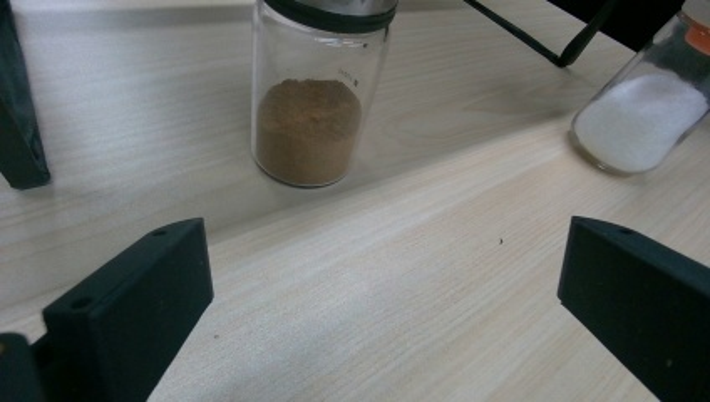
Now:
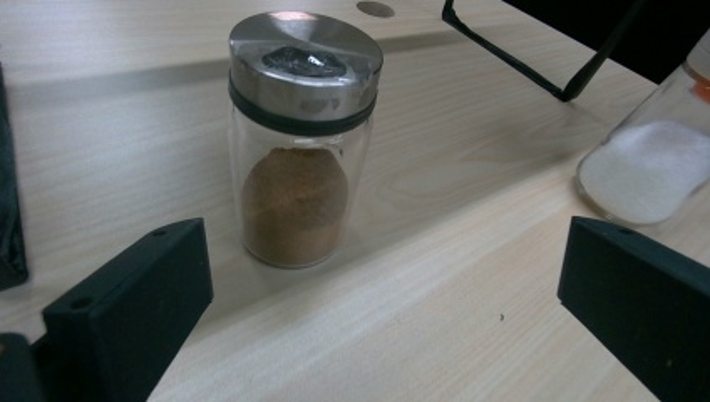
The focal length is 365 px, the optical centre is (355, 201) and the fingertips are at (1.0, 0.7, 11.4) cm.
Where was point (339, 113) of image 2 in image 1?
[365, 8]
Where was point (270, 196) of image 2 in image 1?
[286, 114]
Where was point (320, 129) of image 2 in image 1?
[346, 25]
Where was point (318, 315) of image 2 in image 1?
[330, 228]
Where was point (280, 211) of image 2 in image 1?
[296, 127]
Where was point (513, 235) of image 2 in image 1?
[511, 175]
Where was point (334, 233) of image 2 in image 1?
[347, 152]
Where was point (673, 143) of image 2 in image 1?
[664, 93]
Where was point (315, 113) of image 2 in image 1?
[343, 5]
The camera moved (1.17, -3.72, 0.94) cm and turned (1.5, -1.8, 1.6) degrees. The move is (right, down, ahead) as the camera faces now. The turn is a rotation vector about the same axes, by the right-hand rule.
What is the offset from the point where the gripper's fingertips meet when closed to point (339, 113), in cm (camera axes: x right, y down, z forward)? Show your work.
Same point in image 1: (365, 8)
Lens distortion: small
Without the rotation = (365, 8) rotated by (-1.5, 1.8, -1.6) degrees = (371, 19)
Disparity in y = 19 - 113 = -94 px
Pixels from centre = 19 - 201 = -182 px
Depth = (focal length * move down - pixels from centre * move ahead) / disparity = (365 * (-3.72) - (-182) * 0.94) / (-94) = (-1357.8 - (-171.08)) / (-94) = -1186.72 / (-94) = 12.6 cm
Right of the camera = (x - centre x) * depth / focal length = (339 - 355) * 12.6 / 365 = -0.6 cm
Down from the camera = (y - centre y) * depth / focal length = (113 - 201) * 12.6 / 365 = -3.0 cm
Offset = (right, down, depth) - fingertips = (-0.6, -3.0, 12.6) - (1.0, 0.7, 11.4) = (-1.6, -3.7, 1.2) cm
Between the fingers? no
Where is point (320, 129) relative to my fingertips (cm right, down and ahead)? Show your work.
Same point in image 1: (346, 25)
Lens distortion: small
Without the rotation = (346, 25) rotated by (-1.5, 1.8, -1.6) degrees = (353, 37)
Disparity in y = 37 - 129 = -92 px
Pixels from centre = 37 - 201 = -164 px
Depth = (focal length * move down - pixels from centre * move ahead) / disparity = (365 * (-3.72) - (-164) * 0.94) / (-92) = (-1357.8 - (-154.16)) / (-92) = -1203.64 / (-92) = 13.1 cm
Right of the camera = (x - centre x) * depth / focal length = (320 - 355) * 13.1 / 365 = -1.3 cm
Down from the camera = (y - centre y) * depth / focal length = (129 - 201) * 13.1 / 365 = -2.6 cm
Offset = (right, down, depth) - fingertips = (-1.3, -2.6, 13.1) - (1.0, 0.7, 11.4) = (-2.3, -3.3, 1.7) cm
Between the fingers? no
